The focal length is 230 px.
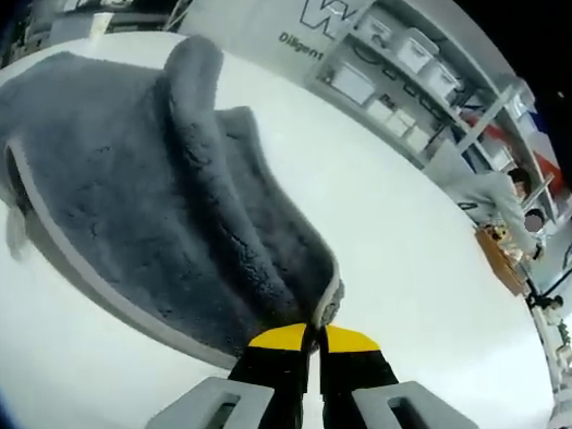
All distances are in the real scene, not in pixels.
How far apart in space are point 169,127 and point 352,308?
0.783ft

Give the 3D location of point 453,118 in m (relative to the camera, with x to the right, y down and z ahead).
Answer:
(1.510, -0.909, 1.566)

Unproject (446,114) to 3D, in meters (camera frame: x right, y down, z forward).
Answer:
(1.798, -1.171, 1.992)

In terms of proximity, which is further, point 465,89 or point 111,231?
point 465,89

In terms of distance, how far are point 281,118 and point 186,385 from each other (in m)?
0.432

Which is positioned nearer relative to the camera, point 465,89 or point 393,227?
point 393,227

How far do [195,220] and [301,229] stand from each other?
8.1 cm

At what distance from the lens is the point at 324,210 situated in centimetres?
26.4

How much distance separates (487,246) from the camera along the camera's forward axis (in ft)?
2.189

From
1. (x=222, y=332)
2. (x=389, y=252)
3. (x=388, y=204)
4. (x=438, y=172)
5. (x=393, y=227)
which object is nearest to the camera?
(x=222, y=332)

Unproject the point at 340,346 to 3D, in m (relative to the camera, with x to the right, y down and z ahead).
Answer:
(0.021, 0.054, 0.081)

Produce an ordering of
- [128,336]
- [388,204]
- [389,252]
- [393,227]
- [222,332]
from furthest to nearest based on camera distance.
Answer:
[388,204] → [393,227] → [389,252] → [222,332] → [128,336]

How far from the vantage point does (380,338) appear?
0.555ft

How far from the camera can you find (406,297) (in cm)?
22.6

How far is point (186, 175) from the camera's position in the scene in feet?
0.584

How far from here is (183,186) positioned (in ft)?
0.572

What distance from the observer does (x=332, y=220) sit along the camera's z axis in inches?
10.19

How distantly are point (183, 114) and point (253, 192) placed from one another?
0.106 meters

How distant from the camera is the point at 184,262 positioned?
143mm

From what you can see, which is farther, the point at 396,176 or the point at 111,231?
the point at 396,176

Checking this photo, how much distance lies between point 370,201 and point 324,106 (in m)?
0.529

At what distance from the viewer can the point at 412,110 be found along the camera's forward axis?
2.140 meters
